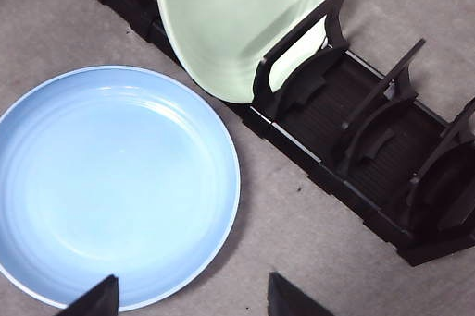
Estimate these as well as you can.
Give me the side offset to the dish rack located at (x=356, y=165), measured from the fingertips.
It comes to 134 mm right.

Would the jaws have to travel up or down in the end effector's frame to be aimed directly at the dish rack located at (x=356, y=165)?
Move down.

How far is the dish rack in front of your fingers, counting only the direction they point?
About 222 mm along the axis.

